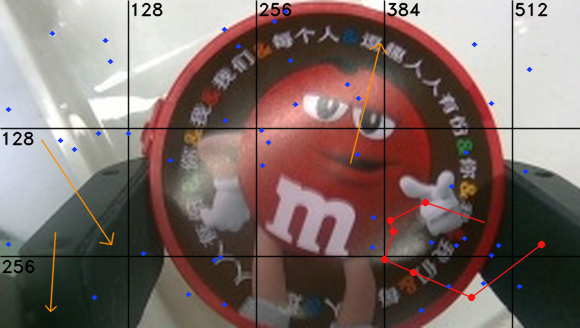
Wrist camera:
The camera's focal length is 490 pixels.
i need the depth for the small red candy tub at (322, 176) 9.0cm
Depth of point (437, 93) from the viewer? 9.4cm
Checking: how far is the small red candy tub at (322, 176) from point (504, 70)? 12.6cm
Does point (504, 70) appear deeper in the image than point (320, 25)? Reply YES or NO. YES
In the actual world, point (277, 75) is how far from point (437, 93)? 3.0cm
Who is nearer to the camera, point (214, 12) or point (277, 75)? Point (277, 75)
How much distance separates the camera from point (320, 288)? 8.7cm
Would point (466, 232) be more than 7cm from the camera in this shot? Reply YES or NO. YES
